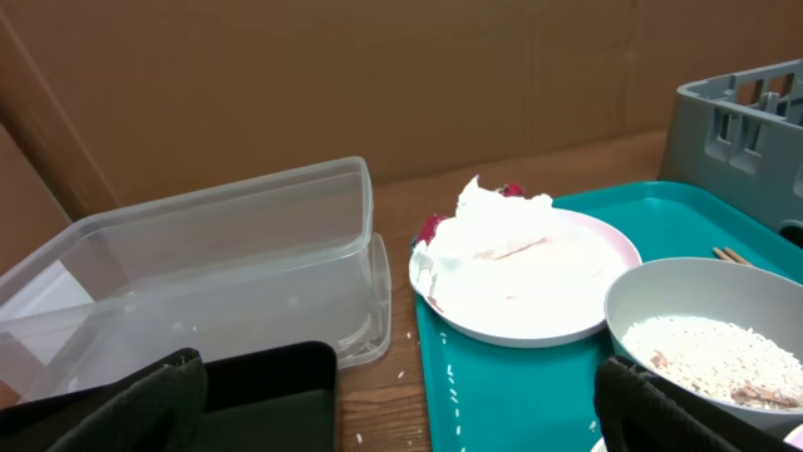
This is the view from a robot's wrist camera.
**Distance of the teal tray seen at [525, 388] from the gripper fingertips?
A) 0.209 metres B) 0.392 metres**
A)

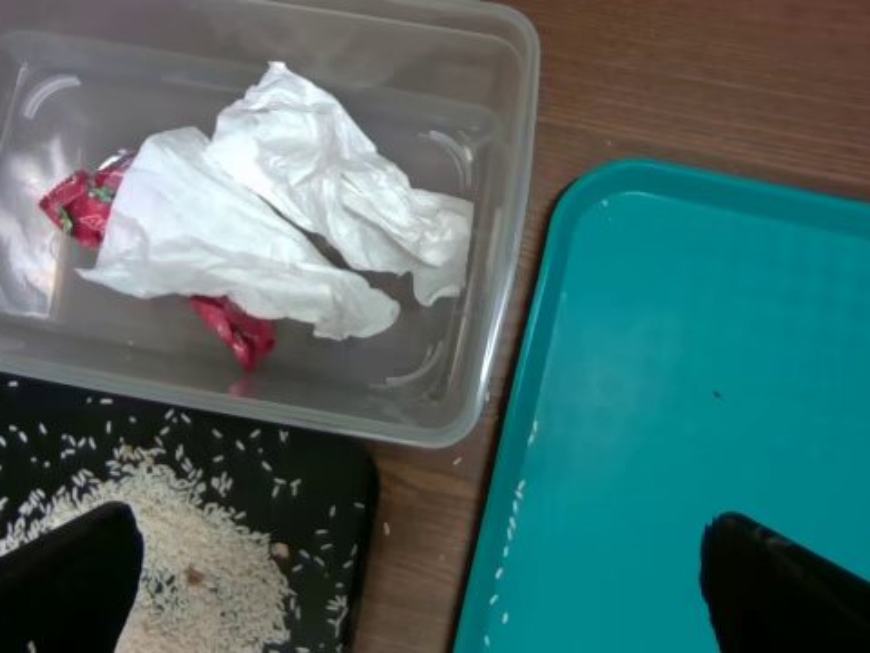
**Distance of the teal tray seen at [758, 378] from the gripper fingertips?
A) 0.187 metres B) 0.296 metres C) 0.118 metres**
B)

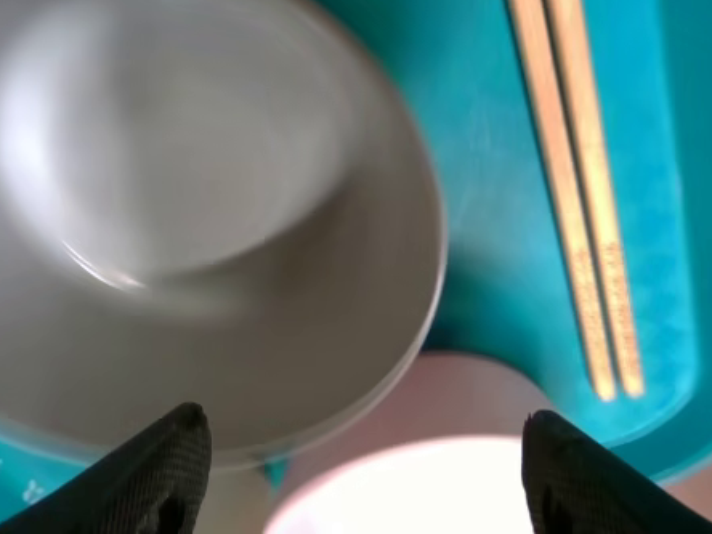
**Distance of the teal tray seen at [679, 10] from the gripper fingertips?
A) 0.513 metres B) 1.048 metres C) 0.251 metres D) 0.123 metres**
D)

